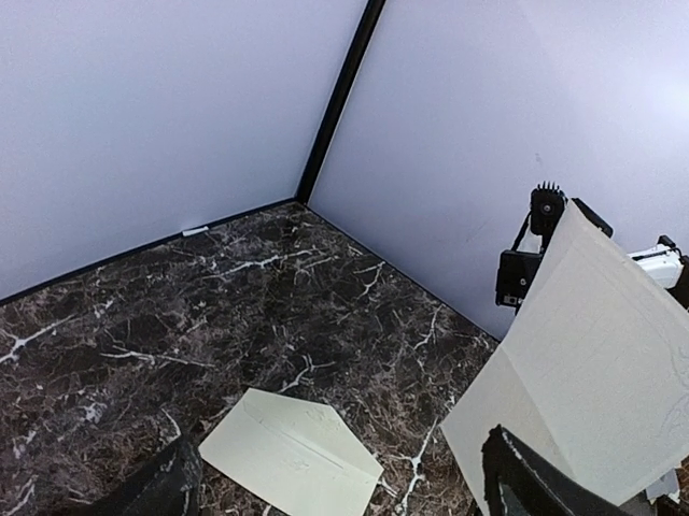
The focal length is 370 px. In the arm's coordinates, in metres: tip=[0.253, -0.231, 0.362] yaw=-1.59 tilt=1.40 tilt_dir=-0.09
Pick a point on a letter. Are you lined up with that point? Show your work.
Letter: pixel (602, 399)
Where the gripper would land if lowered straight down: below the image
Error right in the image ≈ 0.144 m
Error up in the image ≈ 0.036 m
Image right, in the arm's axes = (cos(yaw), sin(yaw)) = (cos(-1.59), sin(-1.59)) = (-0.019, -1.000)
Image up, in the arm's axes = (-sin(yaw), cos(yaw)) = (1.000, -0.019)
Move = error right * image right + error up * image up = 0.144 * (-0.019, -1.000) + 0.036 * (1.000, -0.019) = (0.033, -0.145) m
Goal = tip + move = (0.253, -0.231) + (0.033, -0.145) = (0.286, -0.376) m
Length of the move = sqrt(0.033^2 + (-0.145)^2) = 0.149 m
Lined up (within 0.02 m)? 0.149 >= 0.02, so no
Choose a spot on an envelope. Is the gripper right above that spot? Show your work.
Envelope: pixel (292, 462)
Where the gripper would land if lowered straight down: below the image
Error right in the image ≈ 0.072 m
Error up in the image ≈ 0.153 m
Image right, in the arm's axes = (cos(yaw), sin(yaw)) = (cos(-1.59), sin(-1.59)) = (-0.019, -1.000)
Image up, in the arm's axes = (-sin(yaw), cos(yaw)) = (1.000, -0.019)
Move = error right * image right + error up * image up = 0.072 * (-0.019, -1.000) + 0.153 * (1.000, -0.019) = (0.152, -0.075) m
Goal = tip + move = (0.253, -0.231) + (0.152, -0.075) = (0.405, -0.306) m
Length of the move = sqrt(0.152^2 + (-0.075)^2) = 0.169 m
Lined up (within 0.02 m)? 0.169 >= 0.02, so no
